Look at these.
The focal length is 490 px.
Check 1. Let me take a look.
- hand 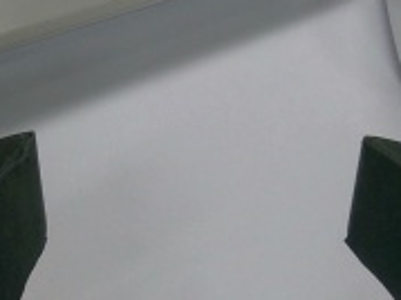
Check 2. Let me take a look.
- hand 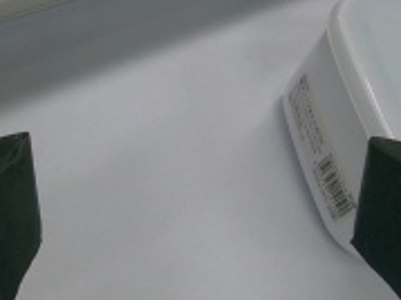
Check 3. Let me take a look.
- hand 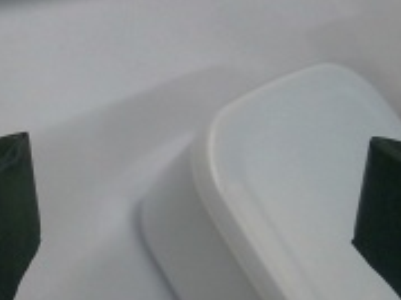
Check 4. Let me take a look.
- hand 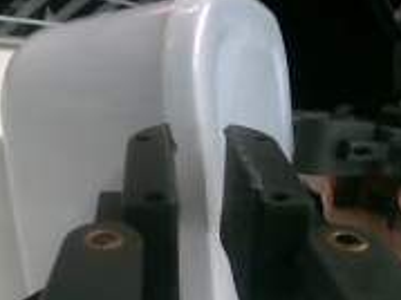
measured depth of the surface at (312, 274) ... 7.1 cm
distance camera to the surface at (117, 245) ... 7.2 cm
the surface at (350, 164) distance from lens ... 23.7 cm
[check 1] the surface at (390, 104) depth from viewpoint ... 31.2 cm
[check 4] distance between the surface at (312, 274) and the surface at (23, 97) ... 13.2 cm
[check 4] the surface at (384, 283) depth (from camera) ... 6.4 cm
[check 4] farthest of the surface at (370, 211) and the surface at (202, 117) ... the surface at (370, 211)
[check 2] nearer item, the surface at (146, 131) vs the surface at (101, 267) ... the surface at (101, 267)
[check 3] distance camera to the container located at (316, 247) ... 15.7 cm
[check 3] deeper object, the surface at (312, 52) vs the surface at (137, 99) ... the surface at (312, 52)
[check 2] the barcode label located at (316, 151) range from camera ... 22.4 cm
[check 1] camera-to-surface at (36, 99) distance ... 23.3 cm
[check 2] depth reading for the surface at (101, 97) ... 22.7 cm
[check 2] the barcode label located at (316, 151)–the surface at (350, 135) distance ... 2.5 cm
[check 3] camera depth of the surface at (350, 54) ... 36.2 cm
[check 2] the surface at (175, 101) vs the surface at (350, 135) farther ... the surface at (175, 101)
